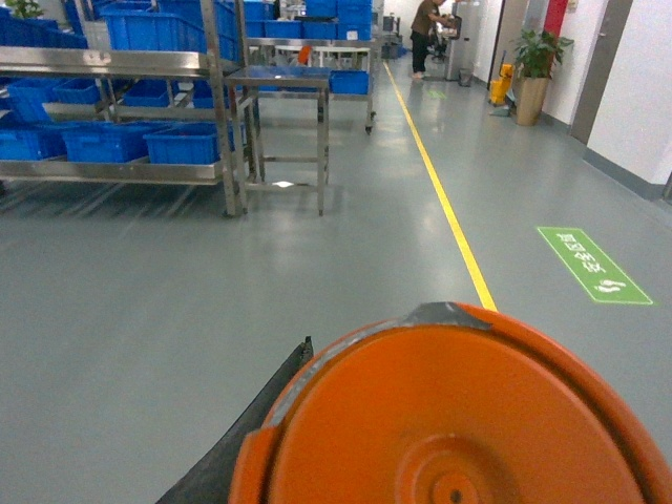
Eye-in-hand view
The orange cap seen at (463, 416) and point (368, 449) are 2.1 centimeters apart.
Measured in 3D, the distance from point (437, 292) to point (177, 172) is 148.4 centimeters.
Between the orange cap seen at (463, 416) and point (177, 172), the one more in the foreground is the orange cap seen at (463, 416).
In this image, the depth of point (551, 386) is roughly 8.0 centimeters.
